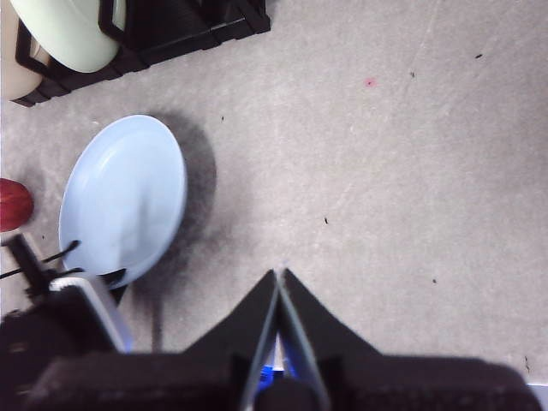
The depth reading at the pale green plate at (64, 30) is 36.7 cm.
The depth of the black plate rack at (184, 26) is 44.7 cm.
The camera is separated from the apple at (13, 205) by 49.1 cm.
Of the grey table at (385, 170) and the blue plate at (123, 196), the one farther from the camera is the blue plate.
